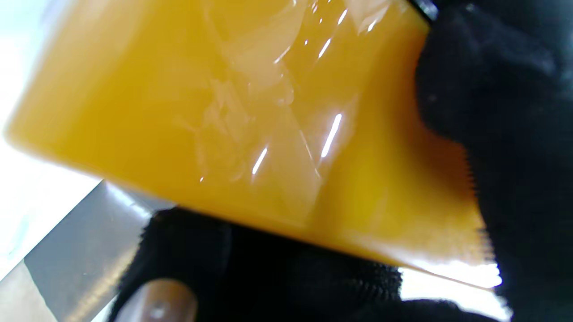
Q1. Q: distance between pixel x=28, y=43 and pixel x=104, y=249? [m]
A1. Around 0.450 m.

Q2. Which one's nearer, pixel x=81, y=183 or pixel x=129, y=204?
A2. Closer: pixel x=81, y=183

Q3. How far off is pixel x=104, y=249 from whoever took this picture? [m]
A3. 0.485 m.

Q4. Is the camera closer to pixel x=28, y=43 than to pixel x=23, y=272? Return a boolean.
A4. true

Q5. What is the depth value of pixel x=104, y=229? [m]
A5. The depth is 0.489 m.

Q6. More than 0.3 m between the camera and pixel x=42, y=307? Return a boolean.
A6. true

